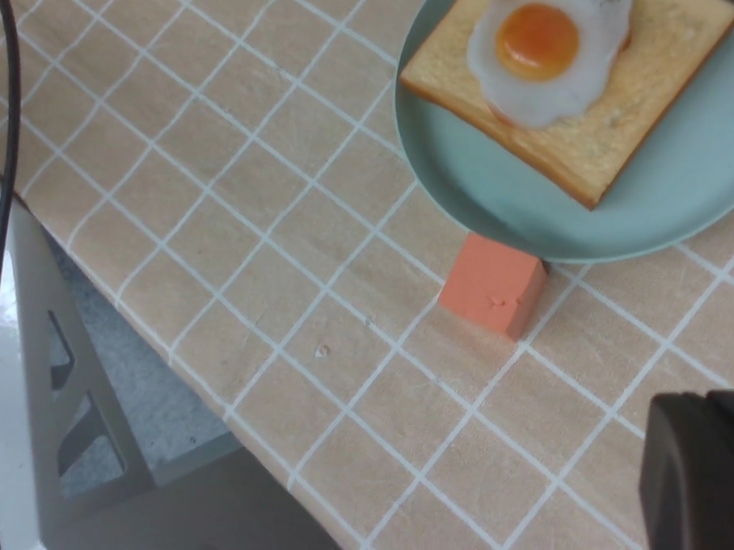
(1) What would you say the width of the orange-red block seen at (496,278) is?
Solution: 4.0 cm or so.
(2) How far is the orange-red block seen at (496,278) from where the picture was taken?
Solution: Roughly 31.9 cm.
